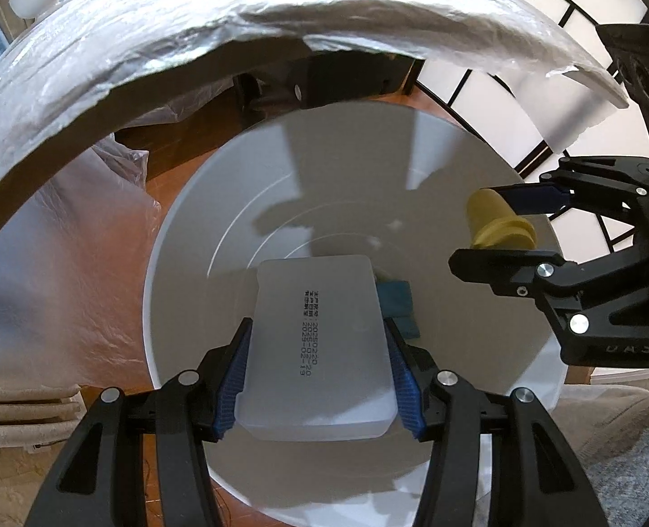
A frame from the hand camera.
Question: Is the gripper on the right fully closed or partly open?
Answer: Partly open

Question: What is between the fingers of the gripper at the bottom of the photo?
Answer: A white plastic box-like object

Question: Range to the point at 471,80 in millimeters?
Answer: 934 mm.

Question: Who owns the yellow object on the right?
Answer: Can't tell from the photo

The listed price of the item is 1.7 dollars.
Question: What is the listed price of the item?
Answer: The listed price is 1.7 dollars.

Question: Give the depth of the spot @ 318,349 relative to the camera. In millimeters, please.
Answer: 91 mm.

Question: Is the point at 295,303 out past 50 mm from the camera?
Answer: Yes.

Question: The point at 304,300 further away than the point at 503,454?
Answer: Yes.

